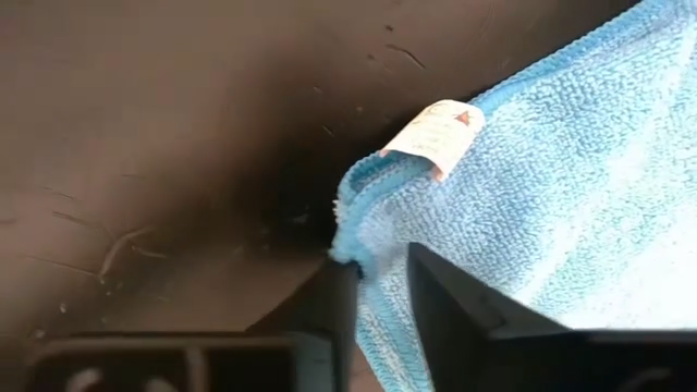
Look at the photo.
- What distance is point column 374, row 89 from the camera at?
(A) 219 mm (B) 101 mm (C) 478 mm
- (B)
- What distance is the white tag at column 437, row 130 from the camera at?
(A) 93 mm (B) 43 mm
- (A)
- What distance is point column 54, row 194 from the camera at?
(A) 25 mm (B) 48 mm (C) 178 mm (D) 92 mm
- (D)
- What distance is point column 477, row 23 from the camera at?
(A) 219 mm (B) 101 mm
- (B)
- What distance is point column 430, row 28 from the camera at?
(A) 211 mm (B) 99 mm
- (B)
- What distance is point column 145, row 117 from the camera at?
(A) 62 mm (B) 92 mm
- (B)
- Compute the depth of point column 565, row 112 in camera coordinates.
(A) 102 mm (B) 49 mm (C) 214 mm
- (A)
